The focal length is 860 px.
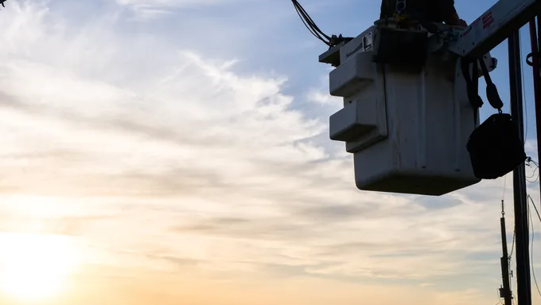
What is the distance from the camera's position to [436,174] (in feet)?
14.4

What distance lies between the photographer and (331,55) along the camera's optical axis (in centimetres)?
511

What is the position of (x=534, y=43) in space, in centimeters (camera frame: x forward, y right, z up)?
(872, 260, 108)

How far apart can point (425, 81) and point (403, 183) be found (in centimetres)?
54

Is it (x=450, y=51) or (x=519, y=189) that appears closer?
(x=450, y=51)

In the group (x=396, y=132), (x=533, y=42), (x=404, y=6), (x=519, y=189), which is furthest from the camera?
(x=519, y=189)

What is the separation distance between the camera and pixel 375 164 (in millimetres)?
4431

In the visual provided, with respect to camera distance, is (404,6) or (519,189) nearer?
(404,6)

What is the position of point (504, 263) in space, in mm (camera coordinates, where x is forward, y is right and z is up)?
(36770, 9651, -4605)

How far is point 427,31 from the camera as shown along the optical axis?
15.5ft

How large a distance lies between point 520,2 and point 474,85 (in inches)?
27.3

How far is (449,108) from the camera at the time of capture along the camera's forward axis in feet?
15.0

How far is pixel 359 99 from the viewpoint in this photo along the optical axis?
4472mm

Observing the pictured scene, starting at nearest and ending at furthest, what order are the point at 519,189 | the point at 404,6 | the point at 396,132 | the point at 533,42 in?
the point at 396,132, the point at 404,6, the point at 533,42, the point at 519,189

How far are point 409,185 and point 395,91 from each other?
0.51 metres

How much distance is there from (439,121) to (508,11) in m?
0.93

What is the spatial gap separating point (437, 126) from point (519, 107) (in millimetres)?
9714

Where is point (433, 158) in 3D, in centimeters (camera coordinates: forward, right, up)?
(437, 81, -3)

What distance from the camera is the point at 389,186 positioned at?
4516 millimetres

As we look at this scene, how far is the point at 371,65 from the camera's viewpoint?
14.5 ft

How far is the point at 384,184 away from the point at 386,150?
8.7 inches

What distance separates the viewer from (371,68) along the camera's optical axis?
4.42 m
